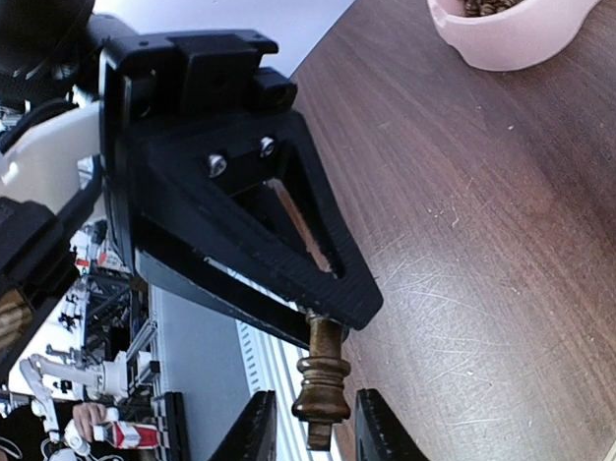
(1) What distance is the bowl at [503, 38] from the camera at? No need to be exact.
Solution: 21 cm
(2) For this image, determine the depth of the surface at [440, 392]. No need to be exact.
Solution: 23 cm
(3) I want the one farther from the camera, the surface at [147, 371] or the surface at [600, 222].
Solution: The surface at [147, 371]
